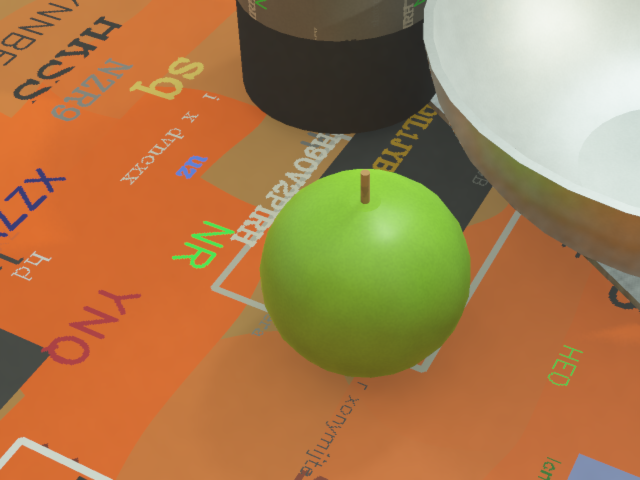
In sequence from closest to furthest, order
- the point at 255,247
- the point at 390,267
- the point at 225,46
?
the point at 390,267 → the point at 255,247 → the point at 225,46

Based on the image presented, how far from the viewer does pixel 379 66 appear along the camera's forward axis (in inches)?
15.52

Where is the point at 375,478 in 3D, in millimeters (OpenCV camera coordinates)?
(15, 65, 311)

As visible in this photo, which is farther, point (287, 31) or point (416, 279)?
point (287, 31)

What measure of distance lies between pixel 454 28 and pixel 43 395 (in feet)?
0.578

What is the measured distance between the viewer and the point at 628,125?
0.405 metres

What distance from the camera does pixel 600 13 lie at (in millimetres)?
421

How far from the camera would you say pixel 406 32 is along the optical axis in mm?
390

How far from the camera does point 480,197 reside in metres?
0.390

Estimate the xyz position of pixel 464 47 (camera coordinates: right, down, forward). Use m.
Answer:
(0.049, -0.065, 0.385)

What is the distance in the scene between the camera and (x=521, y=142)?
15.33 inches

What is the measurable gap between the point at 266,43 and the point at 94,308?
11.0 centimetres

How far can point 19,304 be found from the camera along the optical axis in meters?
0.361

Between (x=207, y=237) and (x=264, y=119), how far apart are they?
2.53 inches

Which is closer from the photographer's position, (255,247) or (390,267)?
(390,267)

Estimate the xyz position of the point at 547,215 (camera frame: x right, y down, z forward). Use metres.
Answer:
(0.062, -0.007, 0.315)

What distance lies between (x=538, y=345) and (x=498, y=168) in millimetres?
59

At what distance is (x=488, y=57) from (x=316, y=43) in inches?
2.37

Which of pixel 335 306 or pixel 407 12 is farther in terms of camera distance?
pixel 407 12

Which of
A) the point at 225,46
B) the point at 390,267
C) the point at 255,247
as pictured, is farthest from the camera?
the point at 225,46

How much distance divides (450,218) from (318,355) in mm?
52

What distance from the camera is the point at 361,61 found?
0.391 metres

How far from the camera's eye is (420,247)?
303 millimetres
